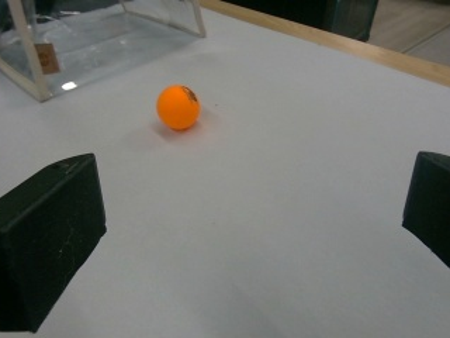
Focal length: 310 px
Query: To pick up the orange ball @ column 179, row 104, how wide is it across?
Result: 40 millimetres
